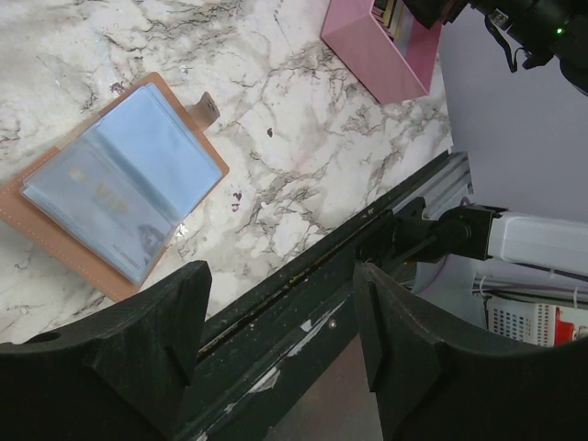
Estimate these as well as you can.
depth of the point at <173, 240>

31 cm

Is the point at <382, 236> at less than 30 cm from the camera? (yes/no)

No

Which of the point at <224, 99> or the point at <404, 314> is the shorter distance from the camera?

The point at <404, 314>

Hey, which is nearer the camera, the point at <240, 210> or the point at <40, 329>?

The point at <40, 329>

